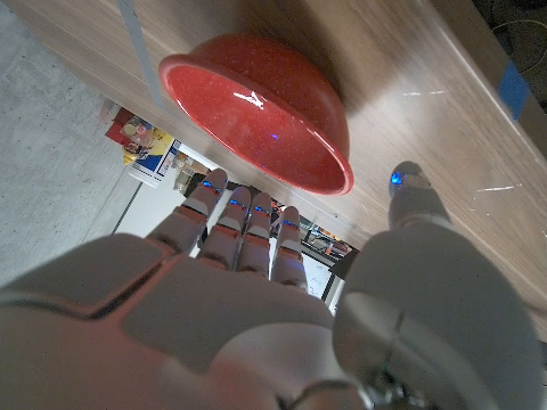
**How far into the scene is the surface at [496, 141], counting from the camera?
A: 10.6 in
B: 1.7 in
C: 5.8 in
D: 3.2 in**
C

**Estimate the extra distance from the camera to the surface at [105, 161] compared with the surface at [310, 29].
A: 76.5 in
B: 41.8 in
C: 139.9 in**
B

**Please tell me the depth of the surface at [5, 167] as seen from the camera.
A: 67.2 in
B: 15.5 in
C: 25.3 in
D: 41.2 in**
C

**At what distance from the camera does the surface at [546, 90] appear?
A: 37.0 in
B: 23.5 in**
A

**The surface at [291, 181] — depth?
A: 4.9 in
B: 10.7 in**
B

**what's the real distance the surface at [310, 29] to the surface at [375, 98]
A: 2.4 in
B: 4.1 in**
A

